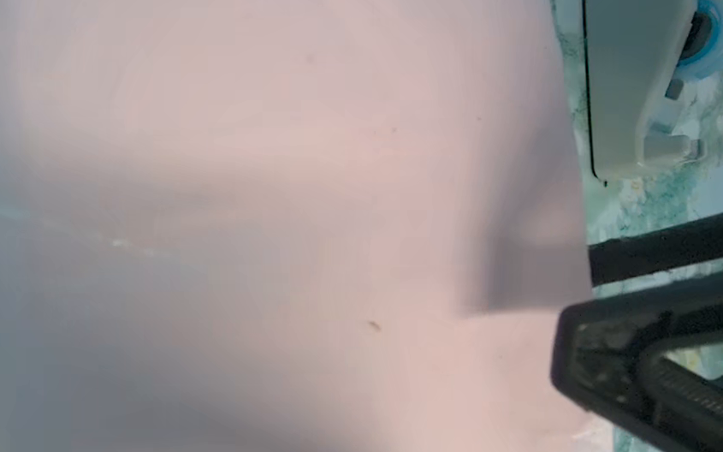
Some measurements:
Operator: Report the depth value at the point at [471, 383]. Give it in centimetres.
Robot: 12
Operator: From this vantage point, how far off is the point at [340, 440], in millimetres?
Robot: 105
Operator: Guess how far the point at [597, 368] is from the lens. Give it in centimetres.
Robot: 11
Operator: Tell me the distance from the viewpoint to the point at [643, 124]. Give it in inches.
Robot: 14
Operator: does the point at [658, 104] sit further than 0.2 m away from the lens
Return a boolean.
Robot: true
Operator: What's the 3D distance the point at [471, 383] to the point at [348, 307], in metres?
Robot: 0.03
